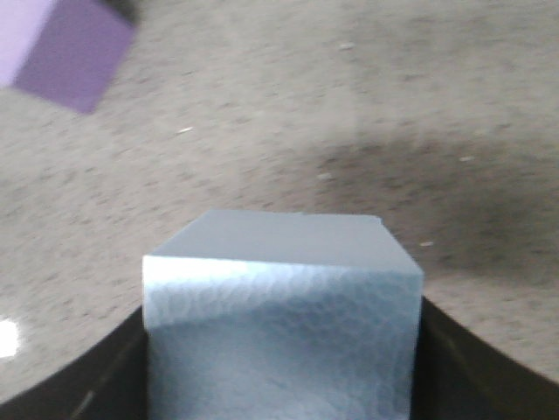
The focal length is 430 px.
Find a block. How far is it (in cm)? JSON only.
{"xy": [282, 315], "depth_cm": 9.1}
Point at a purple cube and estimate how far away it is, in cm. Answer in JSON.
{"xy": [63, 47], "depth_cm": 21.4}
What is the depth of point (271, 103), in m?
0.24
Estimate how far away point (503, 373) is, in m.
0.07
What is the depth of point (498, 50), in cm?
21.8
